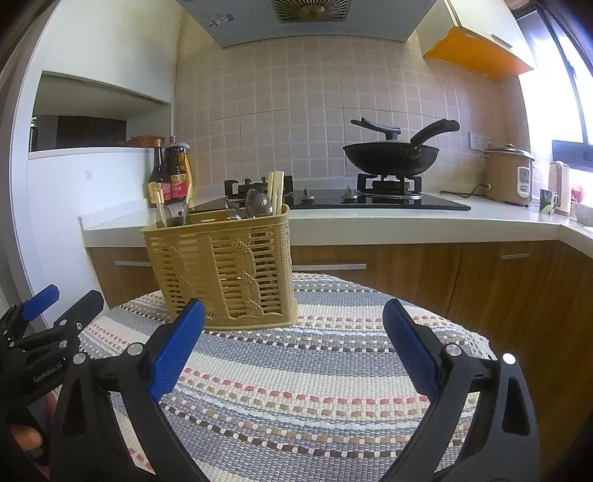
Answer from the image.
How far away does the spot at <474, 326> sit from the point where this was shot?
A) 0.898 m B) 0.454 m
B) 0.454 m

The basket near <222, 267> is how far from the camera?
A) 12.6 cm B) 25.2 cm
B) 25.2 cm

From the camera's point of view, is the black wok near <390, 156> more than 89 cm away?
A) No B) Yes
A) No

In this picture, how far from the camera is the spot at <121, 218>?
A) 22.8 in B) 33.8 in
A) 22.8 in

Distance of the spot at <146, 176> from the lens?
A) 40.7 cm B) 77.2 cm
B) 77.2 cm

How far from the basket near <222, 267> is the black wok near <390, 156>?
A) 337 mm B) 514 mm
B) 514 mm

